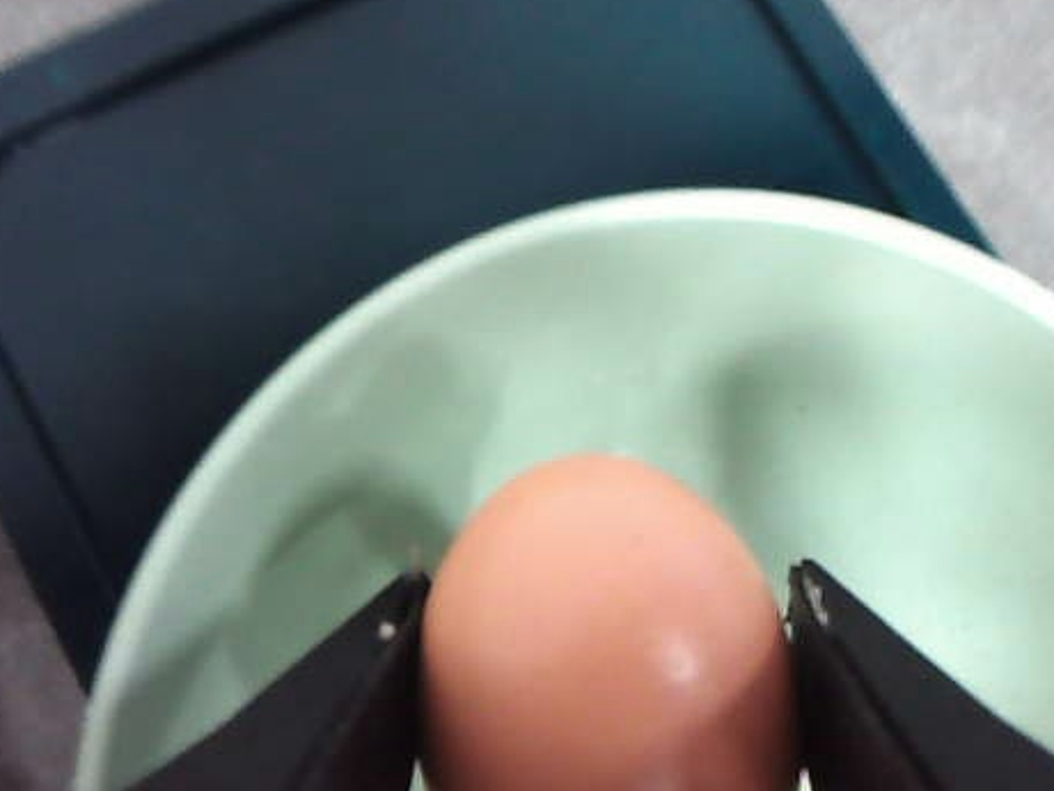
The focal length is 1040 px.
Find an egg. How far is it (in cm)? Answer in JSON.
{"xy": [612, 718], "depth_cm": 9.9}
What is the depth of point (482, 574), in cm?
10.9
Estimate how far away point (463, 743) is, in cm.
10.3
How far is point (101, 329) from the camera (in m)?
0.17
